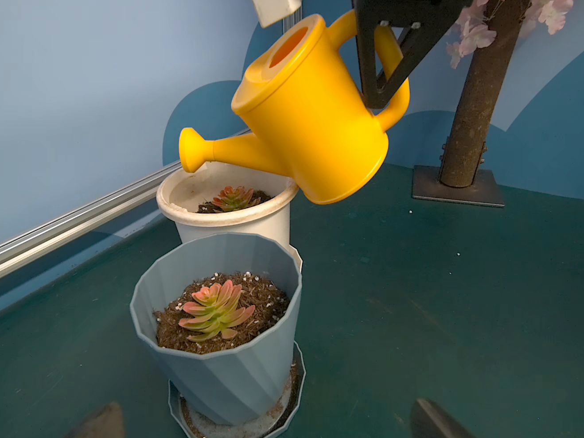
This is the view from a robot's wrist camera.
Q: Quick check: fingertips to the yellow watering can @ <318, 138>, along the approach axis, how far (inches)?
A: The yellow watering can @ <318, 138>: 6.9 inches.
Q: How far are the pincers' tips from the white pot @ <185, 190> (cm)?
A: Close to 32.3 centimeters.
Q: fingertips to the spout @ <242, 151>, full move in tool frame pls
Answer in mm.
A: Using the gripper's own axes, the move from the fingertips to the spout @ <242, 151> is 25 millimeters to the left, 26 millimeters up and 231 millimeters forward.
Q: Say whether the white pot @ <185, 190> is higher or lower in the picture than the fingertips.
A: The white pot @ <185, 190> is higher in the picture.
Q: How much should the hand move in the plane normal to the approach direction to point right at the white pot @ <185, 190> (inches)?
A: To center the white pot @ <185, 190> on the tool axis, the gripper moves 4.1 inches to the left and 1.4 inches down.
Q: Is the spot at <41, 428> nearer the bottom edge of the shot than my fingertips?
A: Yes.
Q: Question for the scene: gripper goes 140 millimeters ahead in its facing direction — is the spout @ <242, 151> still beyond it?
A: Yes
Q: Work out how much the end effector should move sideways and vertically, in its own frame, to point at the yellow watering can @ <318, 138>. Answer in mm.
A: You'd move 40 millimeters to the right and 47 millimeters up.
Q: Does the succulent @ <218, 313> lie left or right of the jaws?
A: Left.
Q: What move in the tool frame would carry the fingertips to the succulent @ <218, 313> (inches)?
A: The hand-frame displacement from the fingertips to the succulent @ <218, 313> is 1.6 inches to the left, 3.0 inches down and 5.1 inches forward.
